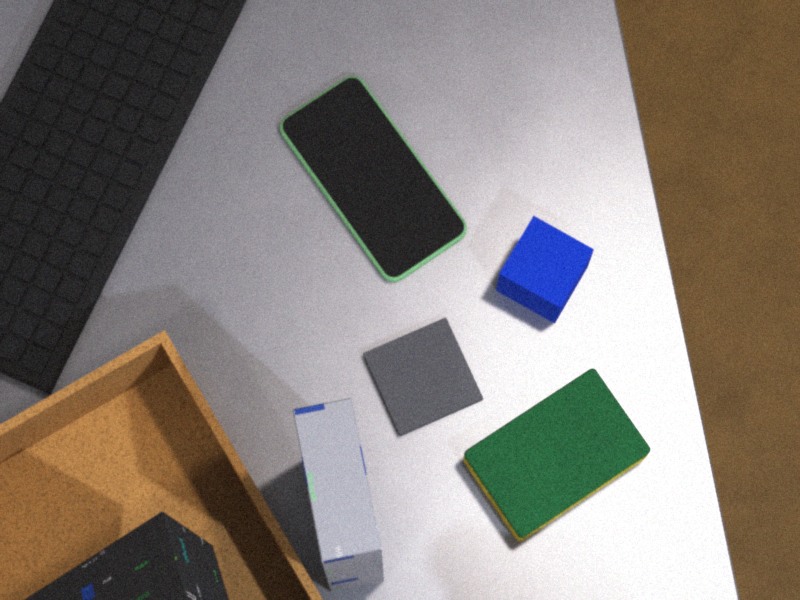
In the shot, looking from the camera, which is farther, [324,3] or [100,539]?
[324,3]

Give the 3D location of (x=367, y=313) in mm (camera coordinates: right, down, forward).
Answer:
(-24, 10, 1499)

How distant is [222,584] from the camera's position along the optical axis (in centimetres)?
133.7

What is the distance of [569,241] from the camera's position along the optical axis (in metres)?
1.461

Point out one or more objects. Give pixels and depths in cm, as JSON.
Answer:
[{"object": "phone", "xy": [373, 178], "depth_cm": 151.5}, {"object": "cube", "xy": [544, 269], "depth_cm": 145.6}]

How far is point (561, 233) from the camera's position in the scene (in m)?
1.462

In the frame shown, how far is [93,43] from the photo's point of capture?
1.532 metres

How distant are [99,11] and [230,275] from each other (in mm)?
224

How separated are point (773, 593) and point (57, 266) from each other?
977mm

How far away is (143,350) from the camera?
1416 mm

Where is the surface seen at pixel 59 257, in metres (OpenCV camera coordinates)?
(-0.247, -0.031, 1.492)

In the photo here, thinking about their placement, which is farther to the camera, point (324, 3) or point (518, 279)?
point (324, 3)

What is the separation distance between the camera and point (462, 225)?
4.943 ft

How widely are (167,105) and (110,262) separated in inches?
4.93

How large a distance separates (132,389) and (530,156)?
340mm

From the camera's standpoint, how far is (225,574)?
4.759ft

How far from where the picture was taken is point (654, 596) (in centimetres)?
145.0
